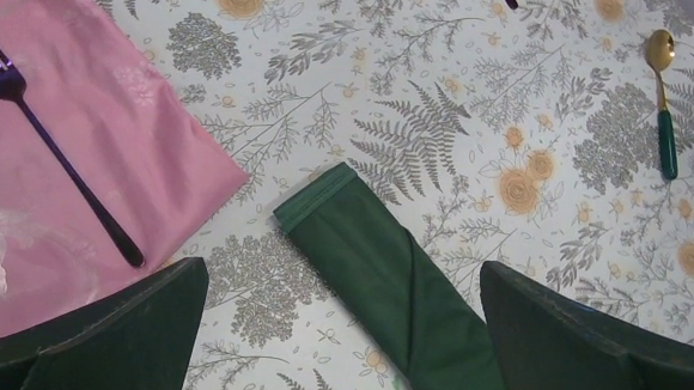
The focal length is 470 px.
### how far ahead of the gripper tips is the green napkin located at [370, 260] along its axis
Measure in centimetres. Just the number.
12.9

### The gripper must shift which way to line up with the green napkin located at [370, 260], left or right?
right

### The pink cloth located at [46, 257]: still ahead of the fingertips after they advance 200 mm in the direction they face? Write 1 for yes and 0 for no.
0

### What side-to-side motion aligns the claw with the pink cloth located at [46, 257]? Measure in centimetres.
20.8 to the left

